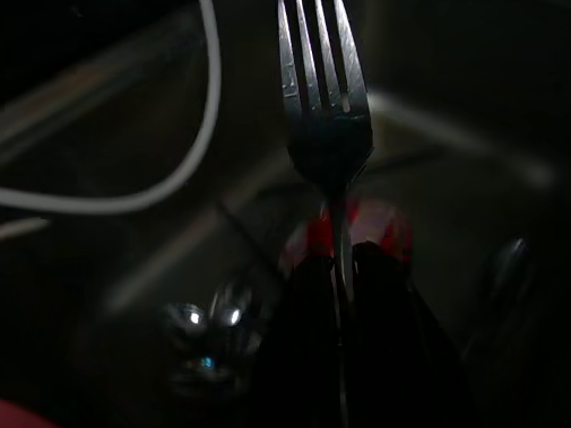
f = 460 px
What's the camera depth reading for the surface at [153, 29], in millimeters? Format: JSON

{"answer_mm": 336}

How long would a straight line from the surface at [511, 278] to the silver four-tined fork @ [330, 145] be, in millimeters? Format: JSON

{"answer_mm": 353}

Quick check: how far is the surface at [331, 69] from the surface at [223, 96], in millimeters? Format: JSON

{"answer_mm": 293}

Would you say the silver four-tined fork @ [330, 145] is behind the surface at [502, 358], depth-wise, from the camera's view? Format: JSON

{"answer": false}

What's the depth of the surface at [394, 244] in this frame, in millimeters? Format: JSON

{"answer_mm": 404}

